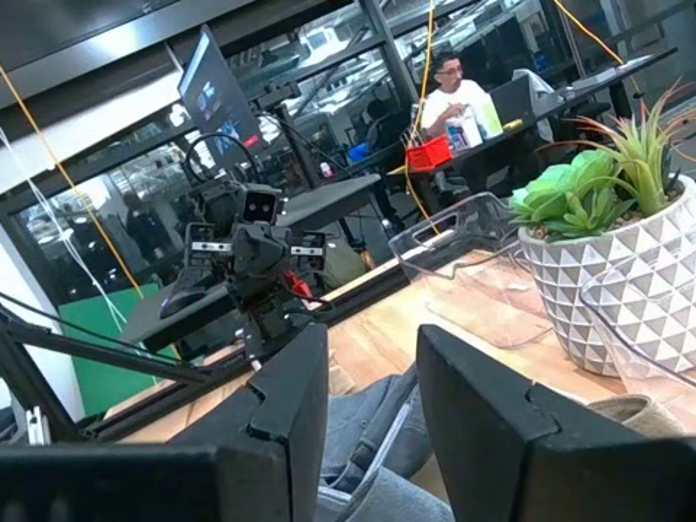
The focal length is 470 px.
Question: Is the point at column 324, row 129 or the point at column 603, row 77 the nearer one?
A: the point at column 603, row 77 B: the point at column 324, row 129
Answer: A

Question: What's the range from the camera to the point at column 606, row 23?
A: 2.1 m B: 3.6 m C: 6.1 m
Answer: B

Question: Does the point at column 318, row 21 fall at a range of less than 6.4 m from the camera?
A: Yes B: No
Answer: A

Question: the point at column 598, row 366 or the point at column 73, row 312 nearer to camera
A: the point at column 598, row 366 B: the point at column 73, row 312
Answer: A

Question: How far away from the viewer does the point at column 168, row 106 sit?
A: 3.1 m B: 1.5 m C: 6.8 m
Answer: A

Question: what's the real distance the point at column 603, row 77 to the point at column 73, row 312
A: 3.6 m B: 6.5 m
Answer: A

